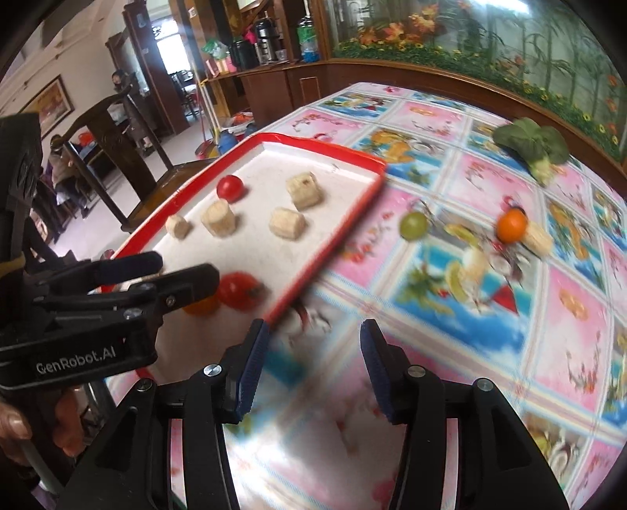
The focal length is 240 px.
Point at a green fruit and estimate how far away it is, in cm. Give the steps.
Location: (414, 224)
Opposite edges: (409, 212), (417, 239)
Span in pixels = √((417 − 409)² + (239 − 212)²) = 28 px
Real span ≈ 2.3 cm
Distance from the camera = focal length × real span / span in pixels = 240 × 2.3 / 28 = 19.7 cm
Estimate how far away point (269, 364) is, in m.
0.157
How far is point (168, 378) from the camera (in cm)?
15.4
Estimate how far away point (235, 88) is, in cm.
157.8
